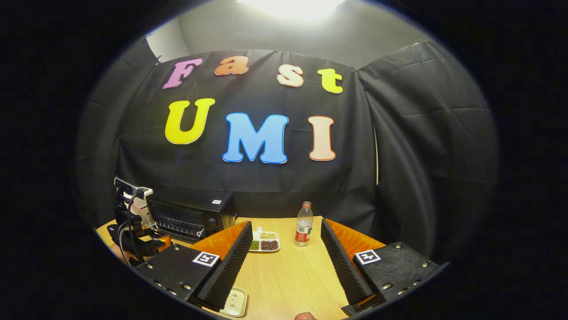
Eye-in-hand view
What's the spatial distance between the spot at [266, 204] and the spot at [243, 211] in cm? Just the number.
13.4
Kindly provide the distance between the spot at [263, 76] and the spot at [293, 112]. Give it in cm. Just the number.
33.7
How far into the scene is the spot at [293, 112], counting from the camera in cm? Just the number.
72.7
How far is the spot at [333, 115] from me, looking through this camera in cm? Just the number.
77.5
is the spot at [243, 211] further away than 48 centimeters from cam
Yes
